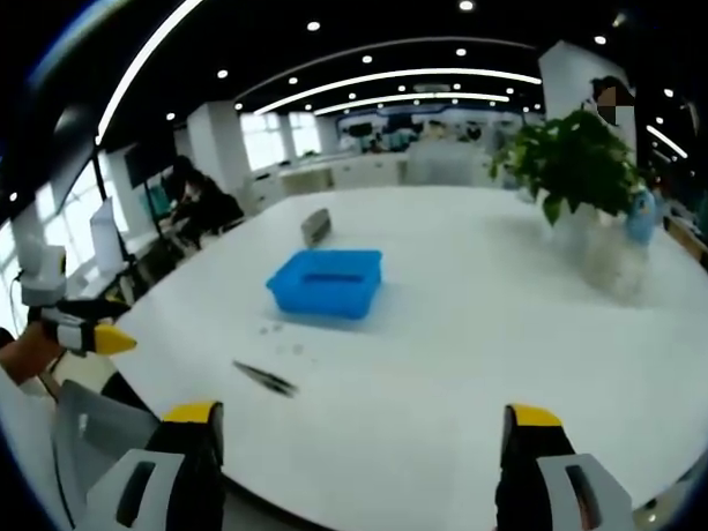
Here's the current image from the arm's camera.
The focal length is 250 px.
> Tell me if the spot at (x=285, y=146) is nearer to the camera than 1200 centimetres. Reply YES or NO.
YES
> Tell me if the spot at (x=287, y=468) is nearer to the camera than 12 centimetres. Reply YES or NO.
NO
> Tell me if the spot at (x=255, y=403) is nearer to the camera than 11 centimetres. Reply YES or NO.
NO
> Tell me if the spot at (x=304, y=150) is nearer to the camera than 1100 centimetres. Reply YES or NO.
YES
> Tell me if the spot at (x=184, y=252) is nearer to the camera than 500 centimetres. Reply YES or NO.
YES
